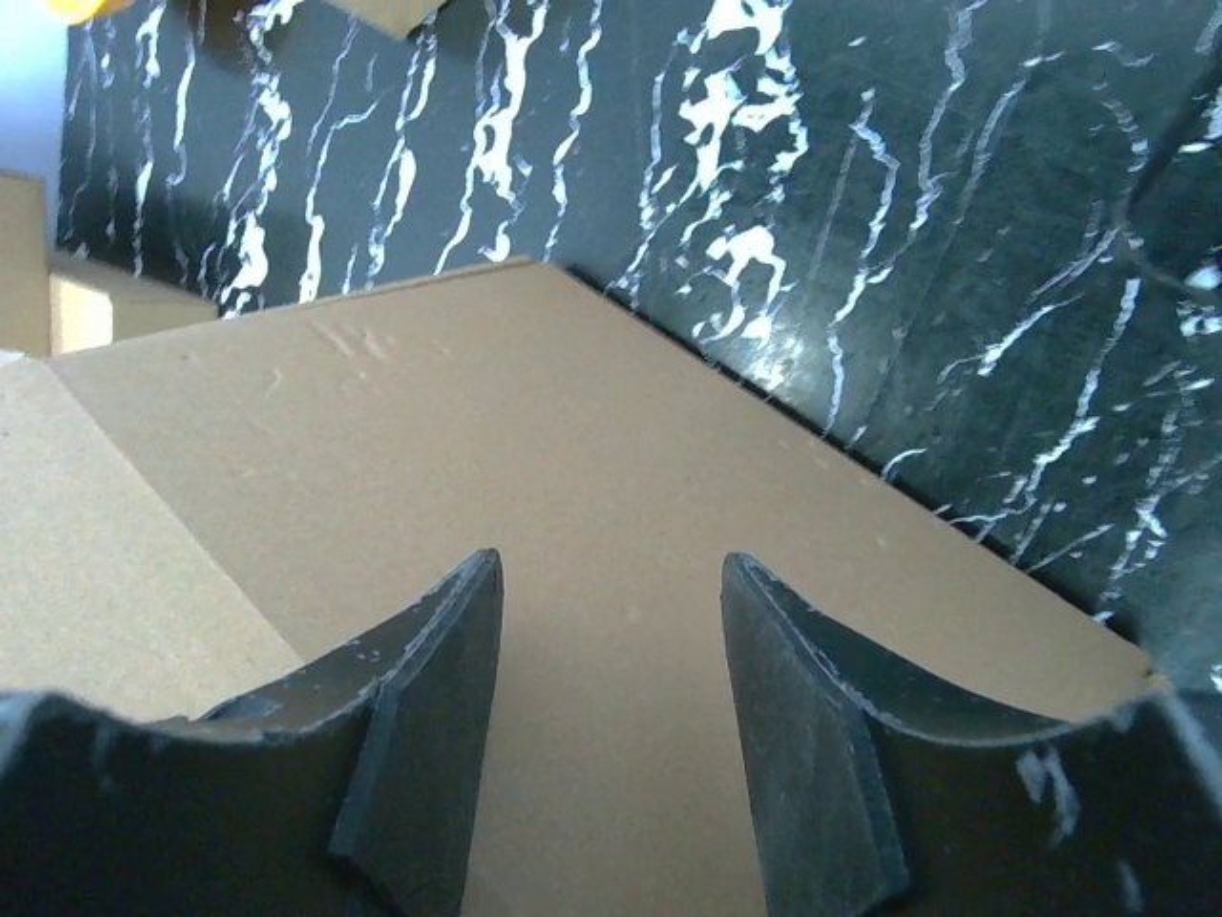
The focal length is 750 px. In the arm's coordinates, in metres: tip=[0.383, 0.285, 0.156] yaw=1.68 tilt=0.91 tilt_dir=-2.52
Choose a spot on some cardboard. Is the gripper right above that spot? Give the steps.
Cardboard: at (277, 472)
Where the gripper would land: (761, 507)
Error right in the image: about -0.075 m
Error up in the image: about 0.017 m
Image right, in the arm's axes = (cos(yaw), sin(yaw)) = (cos(1.68), sin(1.68)) = (-0.109, 0.994)
Image up, in the arm's axes = (-sin(yaw), cos(yaw)) = (-0.994, -0.109)
Move = error right * image right + error up * image up = -0.075 * (-0.109, 0.994) + 0.017 * (-0.994, -0.109) = (-0.009, -0.076) m
Target = tip + move = (0.383, 0.285) + (-0.009, -0.076) = (0.374, 0.209) m
Length of the move = sqrt((-0.009)^2 + (-0.076)^2) = 0.077 m
Lined up (within 0.02 m)? 0.077 >= 0.02, so no
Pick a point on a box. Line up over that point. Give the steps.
Box: at (65, 304)
Where the gripper would land: (761, 507)
Error right in the image: about -0.423 m
Error up in the image: about 0.086 m
Image right, in the arm's axes = (cos(yaw), sin(yaw)) = (cos(1.68), sin(1.68)) = (-0.109, 0.994)
Image up, in the arm's axes = (-sin(yaw), cos(yaw)) = (-0.994, -0.109)
Move = error right * image right + error up * image up = -0.423 * (-0.109, 0.994) + 0.086 * (-0.994, -0.109) = (-0.039, -0.430) m
Target = tip + move = (0.383, 0.285) + (-0.039, -0.430) = (0.344, -0.145) m
Length of the move = sqrt((-0.039)^2 + (-0.430)^2) = 0.432 m
Lined up before moving (within 0.02 m)? 0.432 >= 0.02, so no
